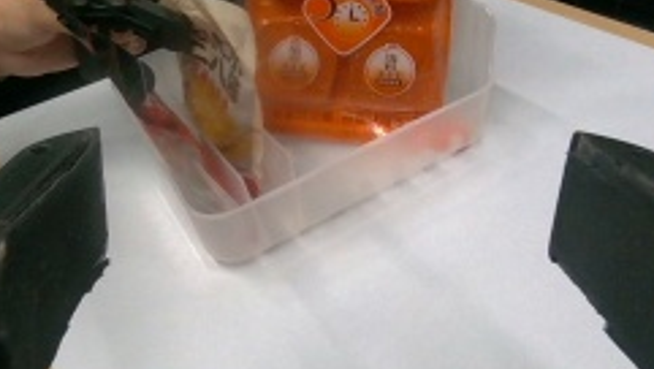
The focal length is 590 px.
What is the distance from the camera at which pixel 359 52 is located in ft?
1.358

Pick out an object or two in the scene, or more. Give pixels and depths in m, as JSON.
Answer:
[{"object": "tub", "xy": [335, 185], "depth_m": 0.364}]

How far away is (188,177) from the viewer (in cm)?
33.8

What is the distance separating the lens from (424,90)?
42.2cm

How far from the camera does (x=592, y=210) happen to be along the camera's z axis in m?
0.086

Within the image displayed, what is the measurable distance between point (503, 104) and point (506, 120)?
0.020 meters

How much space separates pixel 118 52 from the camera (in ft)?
1.122

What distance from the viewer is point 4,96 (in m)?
1.376

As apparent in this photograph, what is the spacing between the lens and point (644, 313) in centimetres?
7.8

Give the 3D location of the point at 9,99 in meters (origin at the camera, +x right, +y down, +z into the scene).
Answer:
(-0.791, -0.211, 1.386)

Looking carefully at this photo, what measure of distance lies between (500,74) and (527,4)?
6.32 inches

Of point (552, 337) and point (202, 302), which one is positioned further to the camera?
point (202, 302)

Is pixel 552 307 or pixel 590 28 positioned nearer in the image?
pixel 552 307

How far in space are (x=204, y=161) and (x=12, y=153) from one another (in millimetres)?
252

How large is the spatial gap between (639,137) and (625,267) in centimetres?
38.0

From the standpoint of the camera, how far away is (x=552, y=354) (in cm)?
30.4

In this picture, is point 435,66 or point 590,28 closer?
point 435,66

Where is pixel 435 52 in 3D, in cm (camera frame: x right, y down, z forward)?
(7.5, -9.3, 41.6)
